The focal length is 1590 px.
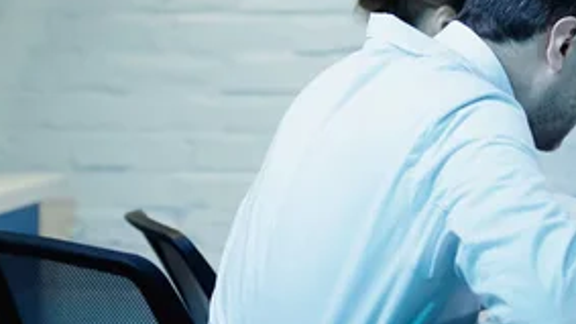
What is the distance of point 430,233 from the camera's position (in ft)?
6.38

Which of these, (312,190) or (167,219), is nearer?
(312,190)

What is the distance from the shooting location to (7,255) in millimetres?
1956

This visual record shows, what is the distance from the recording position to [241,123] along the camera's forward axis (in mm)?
4101

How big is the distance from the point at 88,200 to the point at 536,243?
2437 mm

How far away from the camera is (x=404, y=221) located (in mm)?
1963

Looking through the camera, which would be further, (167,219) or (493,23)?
(167,219)

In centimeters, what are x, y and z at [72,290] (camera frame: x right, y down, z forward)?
(-26, 15, 191)

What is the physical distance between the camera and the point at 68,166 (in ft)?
13.7

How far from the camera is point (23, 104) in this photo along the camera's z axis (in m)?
4.18

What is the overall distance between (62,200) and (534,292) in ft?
7.91

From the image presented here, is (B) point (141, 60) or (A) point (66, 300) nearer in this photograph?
(A) point (66, 300)

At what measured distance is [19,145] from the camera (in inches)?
165

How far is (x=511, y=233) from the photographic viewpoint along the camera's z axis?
73.7 inches

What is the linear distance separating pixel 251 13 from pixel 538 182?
2.24 m

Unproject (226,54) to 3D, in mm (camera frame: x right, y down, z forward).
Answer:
(-157, -278, 4091)

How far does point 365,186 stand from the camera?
2.00 meters

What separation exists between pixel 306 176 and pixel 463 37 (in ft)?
1.09

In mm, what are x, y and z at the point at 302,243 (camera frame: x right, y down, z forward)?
(18, 104, 2033)

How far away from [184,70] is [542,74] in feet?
6.58

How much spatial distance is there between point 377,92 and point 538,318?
357 millimetres
